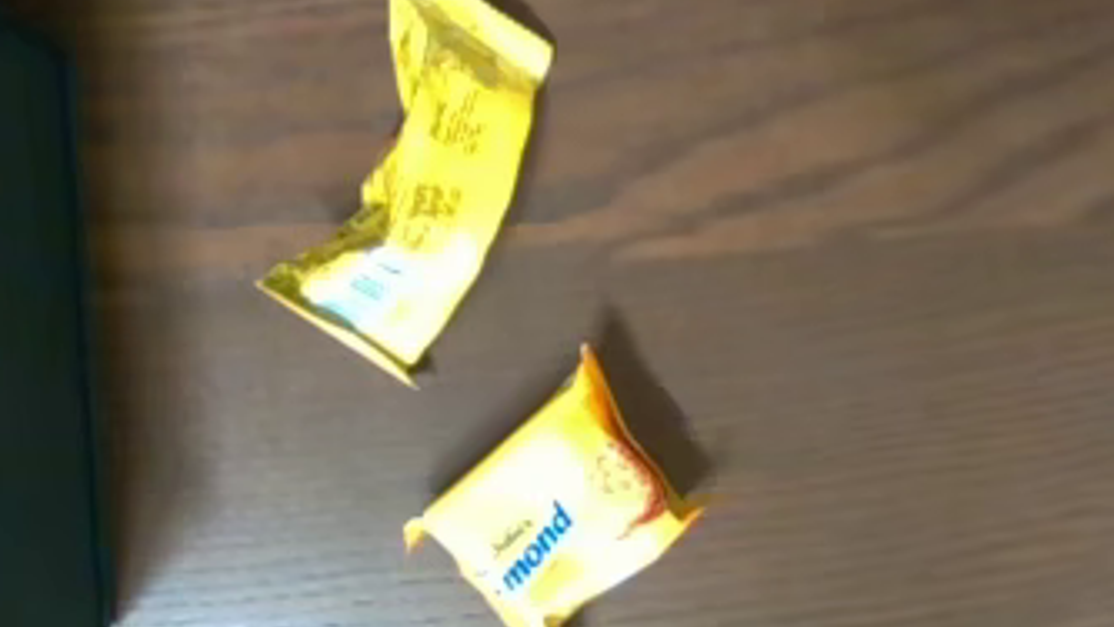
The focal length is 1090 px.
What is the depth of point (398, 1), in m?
0.297
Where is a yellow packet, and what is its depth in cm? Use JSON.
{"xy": [378, 285], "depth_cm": 29.5}
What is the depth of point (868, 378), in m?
0.327
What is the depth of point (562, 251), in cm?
32.8
